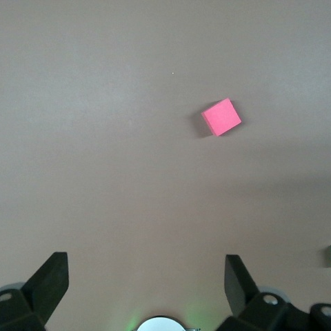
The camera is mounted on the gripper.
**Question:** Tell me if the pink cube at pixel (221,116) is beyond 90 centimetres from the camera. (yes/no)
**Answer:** no

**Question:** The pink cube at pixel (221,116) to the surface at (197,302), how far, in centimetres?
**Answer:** 49.2 centimetres

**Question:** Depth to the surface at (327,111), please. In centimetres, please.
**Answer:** 61.0 centimetres

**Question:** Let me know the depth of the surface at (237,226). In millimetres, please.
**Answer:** 666 millimetres

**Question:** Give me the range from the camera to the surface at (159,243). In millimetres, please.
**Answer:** 683 millimetres

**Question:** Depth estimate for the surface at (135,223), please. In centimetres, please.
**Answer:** 67.6 centimetres

